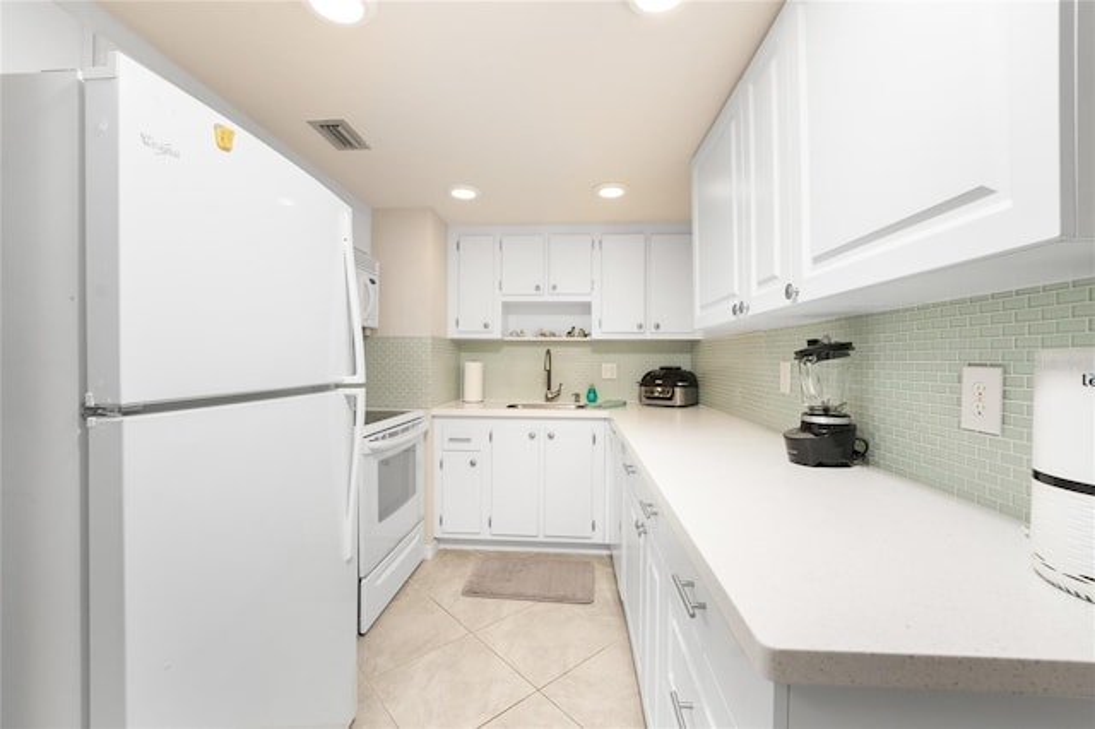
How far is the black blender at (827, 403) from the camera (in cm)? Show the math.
Endpoints: (827, 338), (827, 467)
Physical size ≈ 37.6 cm
Size in pixels = 467 - 338 = 129 px
Focal length ≈ 450 px
Distance = focal length × physical size / size in pixels = 450 × 37.6 / 129 = 131.2 cm
